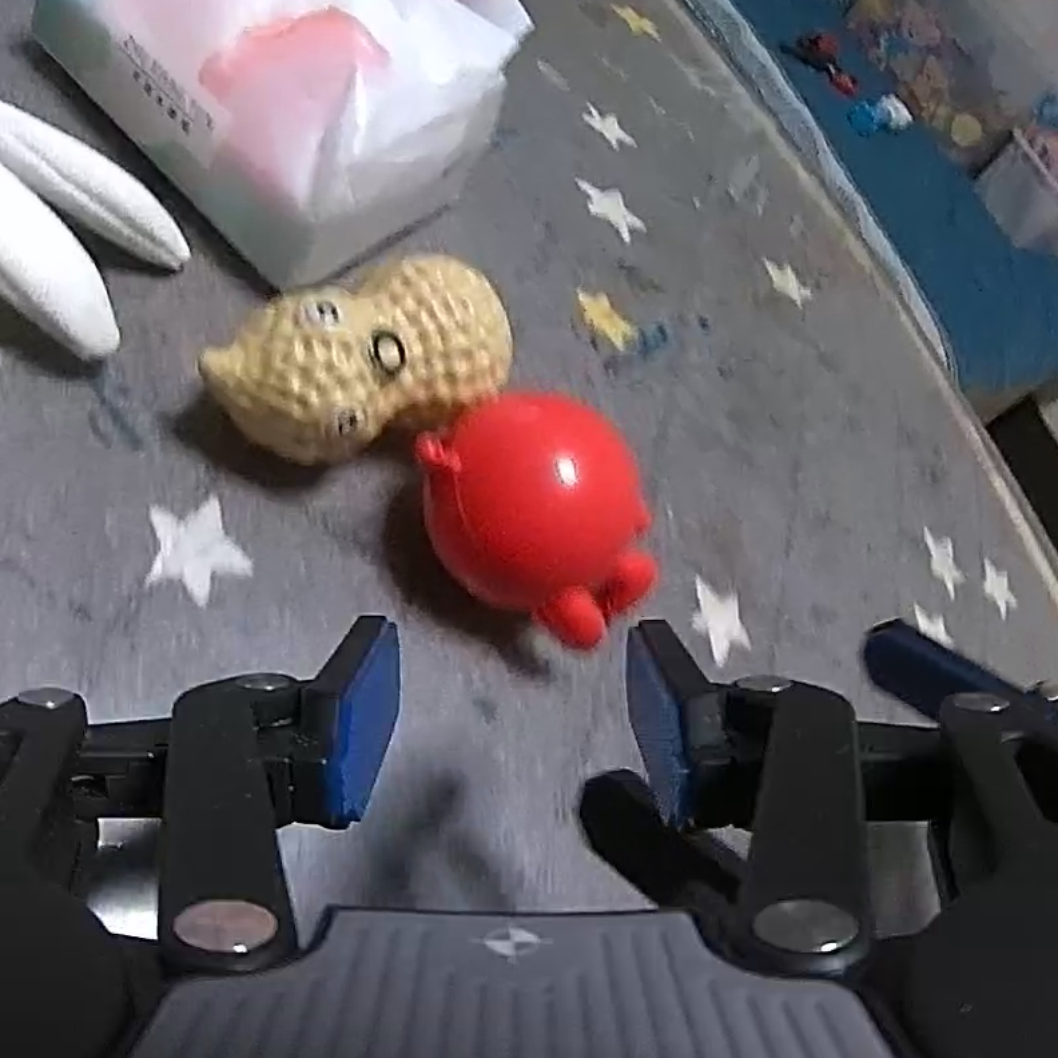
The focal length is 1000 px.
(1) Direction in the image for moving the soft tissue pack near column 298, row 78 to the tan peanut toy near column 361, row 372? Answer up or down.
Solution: down
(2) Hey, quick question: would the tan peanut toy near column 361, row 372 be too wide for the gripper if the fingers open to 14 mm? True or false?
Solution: true
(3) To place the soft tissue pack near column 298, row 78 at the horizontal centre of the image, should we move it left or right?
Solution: right
